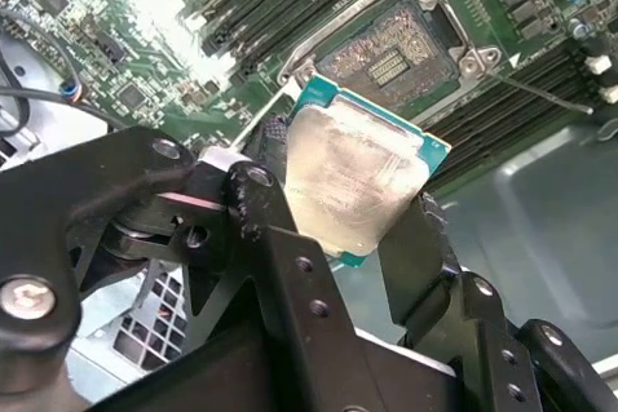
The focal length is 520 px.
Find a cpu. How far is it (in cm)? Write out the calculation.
Location: (353, 182)
Endpoints: (286, 120), (404, 211)
Size in pixels = sqrt((404 - 286)**2 + (211 - 120)**2) = 149 px
Real size ~ 4.4 cm
Distance from the camera = focal length * real size / size in pixels = 520 * 4.4 / 149 = 15.4 cm
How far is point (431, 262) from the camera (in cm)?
13.0
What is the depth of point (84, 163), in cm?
8.8
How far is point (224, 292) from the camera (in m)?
0.097
